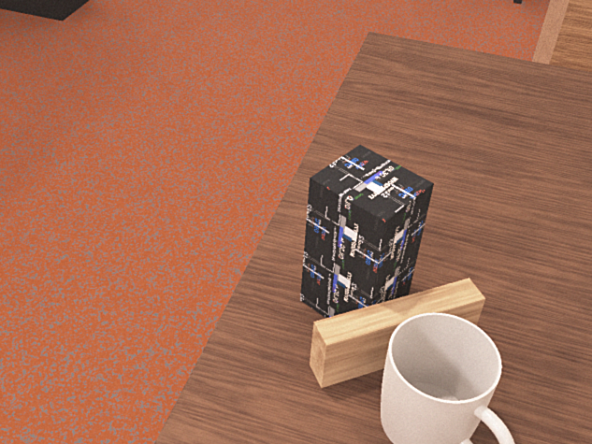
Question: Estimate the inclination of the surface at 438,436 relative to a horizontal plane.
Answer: 87°

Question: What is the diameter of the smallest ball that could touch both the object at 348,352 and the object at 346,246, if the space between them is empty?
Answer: 4 millimeters

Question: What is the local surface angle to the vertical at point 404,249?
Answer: 0°

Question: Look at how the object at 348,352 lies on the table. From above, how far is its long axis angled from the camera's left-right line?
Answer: 22°

